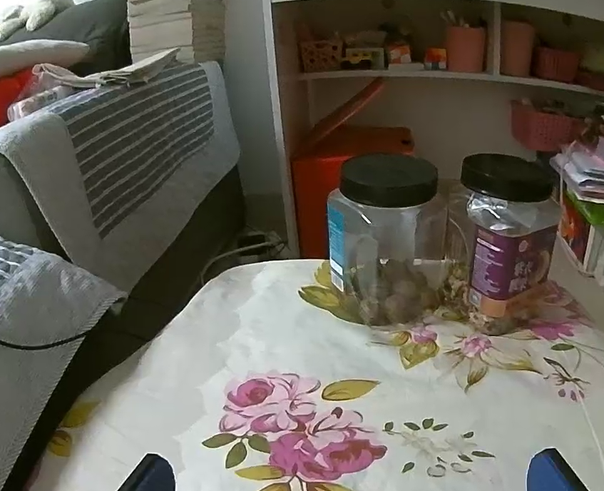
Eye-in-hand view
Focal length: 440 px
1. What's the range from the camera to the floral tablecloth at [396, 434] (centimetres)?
33.2 centimetres
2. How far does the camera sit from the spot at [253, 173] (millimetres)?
1330 millimetres
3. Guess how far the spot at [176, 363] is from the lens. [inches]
17.6 inches
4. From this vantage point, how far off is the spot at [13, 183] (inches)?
18.6 inches
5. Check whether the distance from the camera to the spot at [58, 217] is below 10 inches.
no
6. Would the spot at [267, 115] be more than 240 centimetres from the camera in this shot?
no
